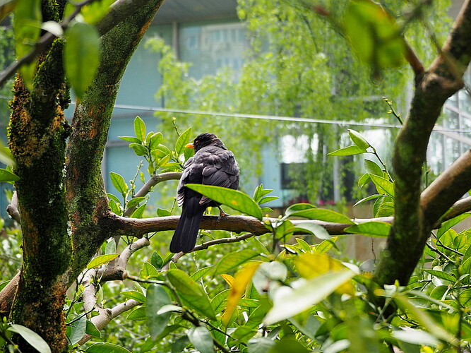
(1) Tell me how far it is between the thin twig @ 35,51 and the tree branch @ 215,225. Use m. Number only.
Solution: 0.74
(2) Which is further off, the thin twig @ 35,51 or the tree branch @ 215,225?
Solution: tree branch
